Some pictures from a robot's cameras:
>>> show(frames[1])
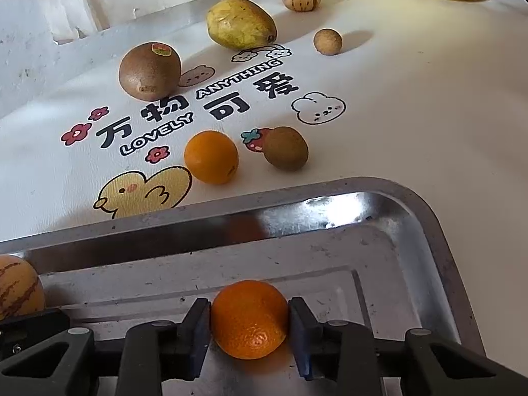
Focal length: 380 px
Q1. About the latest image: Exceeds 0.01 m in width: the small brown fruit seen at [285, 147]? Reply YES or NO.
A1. YES

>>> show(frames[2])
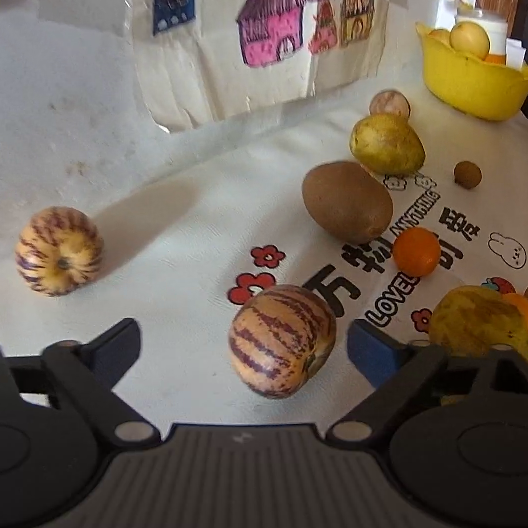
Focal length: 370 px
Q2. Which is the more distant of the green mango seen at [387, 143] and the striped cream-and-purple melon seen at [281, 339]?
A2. the green mango

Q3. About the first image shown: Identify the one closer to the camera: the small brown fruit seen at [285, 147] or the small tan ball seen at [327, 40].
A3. the small brown fruit

